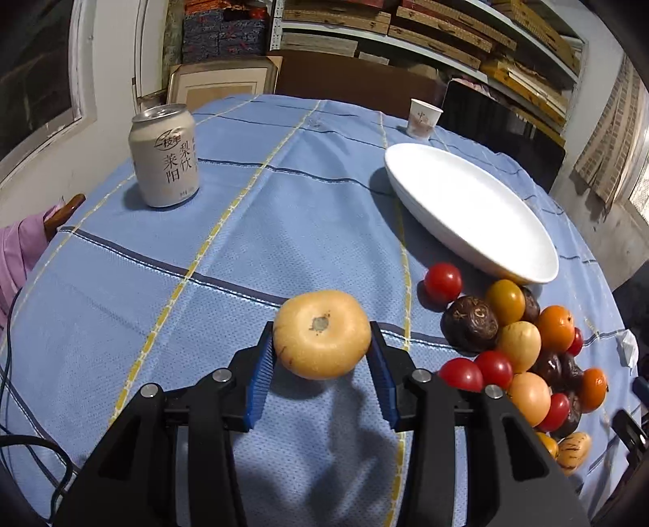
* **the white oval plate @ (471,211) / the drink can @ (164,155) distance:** 340 mm.
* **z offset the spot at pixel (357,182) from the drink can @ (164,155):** 103 mm.
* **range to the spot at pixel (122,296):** 134 mm.
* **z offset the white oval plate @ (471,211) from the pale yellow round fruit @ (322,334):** 171 mm.
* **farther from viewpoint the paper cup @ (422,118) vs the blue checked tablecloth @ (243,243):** The paper cup.
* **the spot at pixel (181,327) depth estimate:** 132 mm.
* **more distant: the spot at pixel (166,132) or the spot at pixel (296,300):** The spot at pixel (166,132).
